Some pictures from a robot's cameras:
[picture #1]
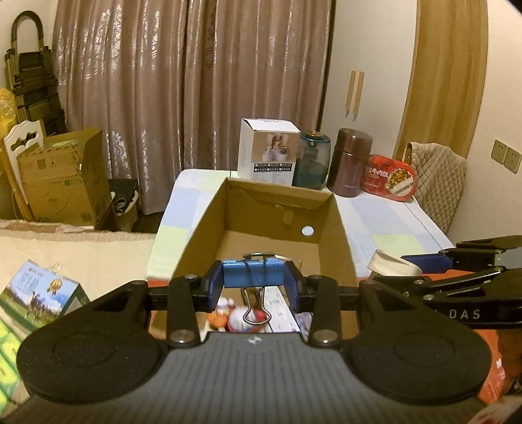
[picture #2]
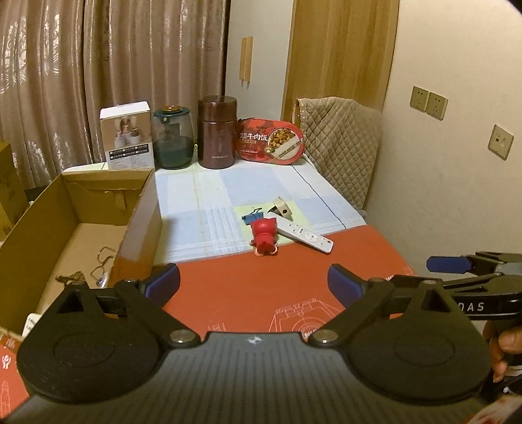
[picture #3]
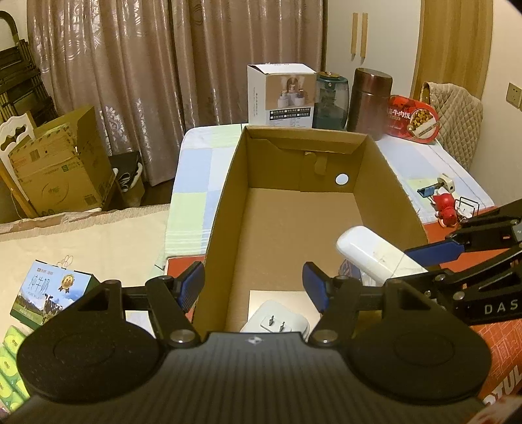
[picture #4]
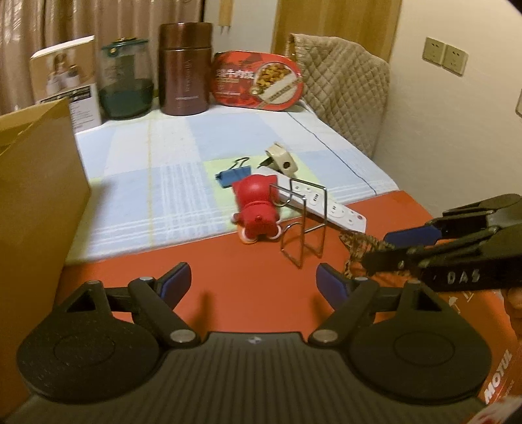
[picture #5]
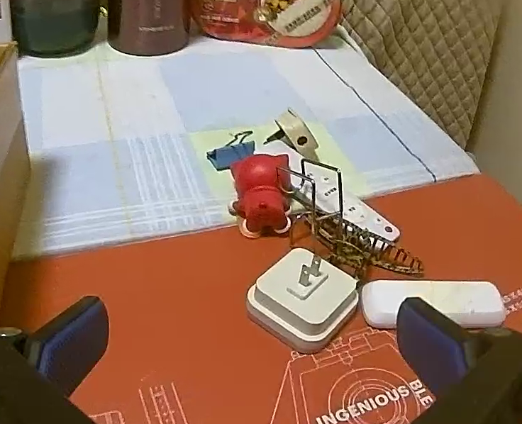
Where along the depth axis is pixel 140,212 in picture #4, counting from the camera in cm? 25
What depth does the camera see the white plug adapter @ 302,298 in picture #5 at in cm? 35
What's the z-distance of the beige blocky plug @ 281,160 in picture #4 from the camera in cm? 29
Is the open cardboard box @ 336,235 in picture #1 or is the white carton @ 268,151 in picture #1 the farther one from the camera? white carton
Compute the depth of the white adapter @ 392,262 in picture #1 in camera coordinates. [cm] 18
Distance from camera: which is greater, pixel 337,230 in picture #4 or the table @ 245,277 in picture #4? pixel 337,230 in picture #4
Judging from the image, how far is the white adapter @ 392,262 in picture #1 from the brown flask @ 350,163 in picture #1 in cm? 54
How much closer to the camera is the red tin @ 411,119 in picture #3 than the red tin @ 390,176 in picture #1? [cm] 11
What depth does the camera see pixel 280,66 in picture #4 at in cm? 46
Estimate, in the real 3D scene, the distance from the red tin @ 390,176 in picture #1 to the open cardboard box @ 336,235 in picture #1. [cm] 47
